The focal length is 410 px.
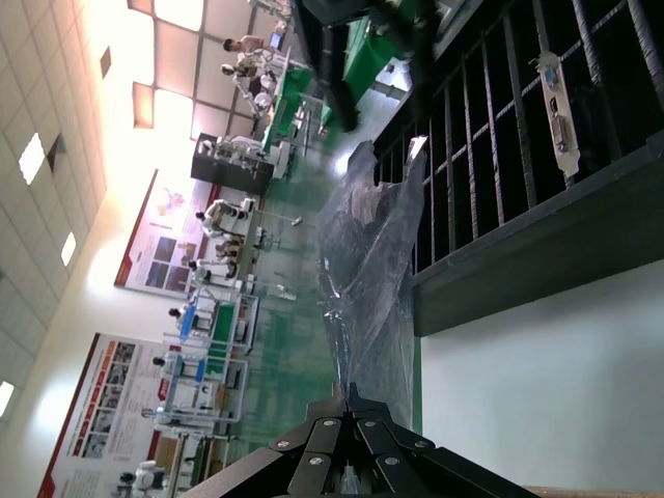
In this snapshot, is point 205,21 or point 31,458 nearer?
point 31,458

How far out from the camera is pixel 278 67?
5.670 meters

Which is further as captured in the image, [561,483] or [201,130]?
[201,130]

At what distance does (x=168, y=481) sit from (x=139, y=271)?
12.175 ft

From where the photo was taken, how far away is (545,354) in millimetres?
460

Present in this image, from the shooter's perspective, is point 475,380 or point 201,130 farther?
point 201,130

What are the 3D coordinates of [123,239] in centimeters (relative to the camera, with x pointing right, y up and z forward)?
(-391.8, 15.1, 773.5)

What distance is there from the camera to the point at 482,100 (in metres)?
0.497

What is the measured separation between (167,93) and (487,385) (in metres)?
9.199

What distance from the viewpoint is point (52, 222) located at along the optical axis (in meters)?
6.061

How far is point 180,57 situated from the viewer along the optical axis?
7.731 m

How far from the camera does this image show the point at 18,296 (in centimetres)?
556.9

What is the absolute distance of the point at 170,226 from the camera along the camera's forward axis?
8.085 metres

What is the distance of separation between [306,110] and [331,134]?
5.399 feet

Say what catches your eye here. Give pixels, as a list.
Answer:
- bag (368,280)

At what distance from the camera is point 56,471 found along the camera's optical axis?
20.158 feet

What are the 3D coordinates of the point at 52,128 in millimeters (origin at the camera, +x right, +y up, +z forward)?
(-3755, 1613, 5463)

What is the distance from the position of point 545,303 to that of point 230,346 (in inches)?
245.05
